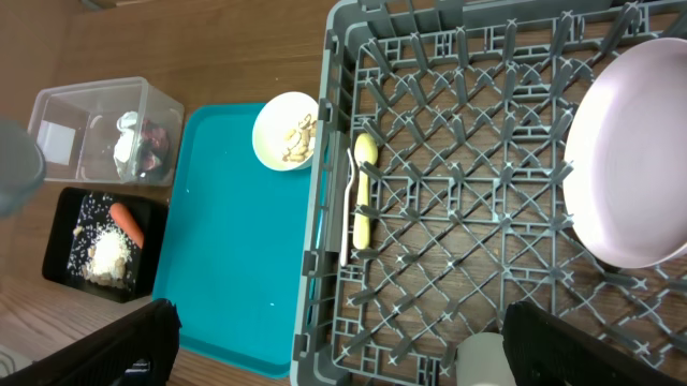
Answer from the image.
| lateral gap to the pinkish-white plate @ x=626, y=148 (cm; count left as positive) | -25.3 |
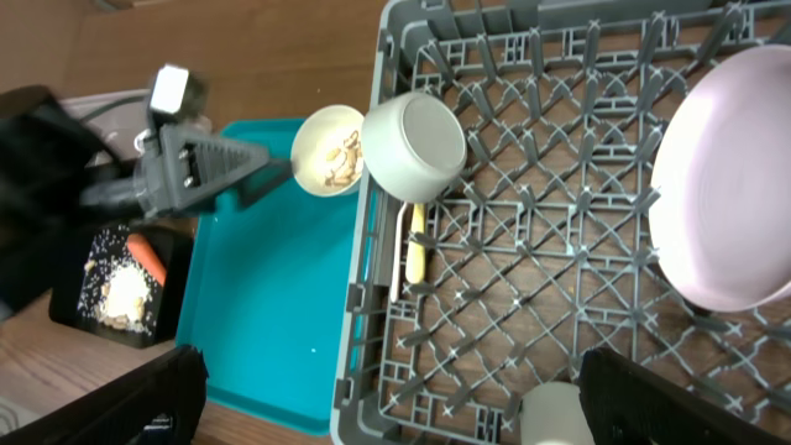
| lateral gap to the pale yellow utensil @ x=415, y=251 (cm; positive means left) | -2.4 |
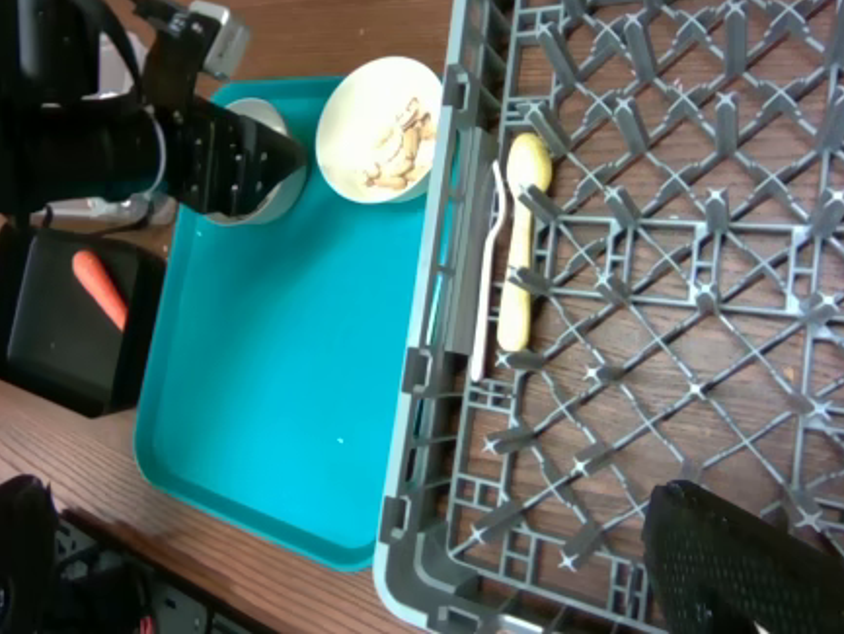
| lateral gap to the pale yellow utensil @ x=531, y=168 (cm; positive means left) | -12.5 |
